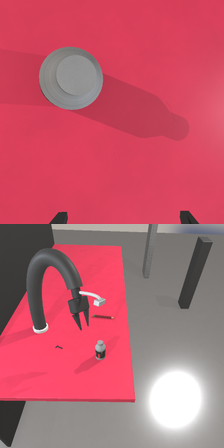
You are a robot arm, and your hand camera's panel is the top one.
1. Need depth of the bottle at (70, 78) from the camera.
205 millimetres.
2. Estimate the distance between the camera and pixel (218, 144).
367 millimetres.
3. Depth of pixel (29, 75) from the viewer?
304 millimetres.
4. Pixel (183, 96): less than 200 millimetres from camera? Reply YES or NO.
NO.
5. Tell me the distance between the camera and pixel (174, 186).
354 millimetres.
6. Work out how far pixel (182, 64) is from the camera's viewpoint.
348 millimetres.
7. Say the depth of pixel (169, 148).
349 millimetres.
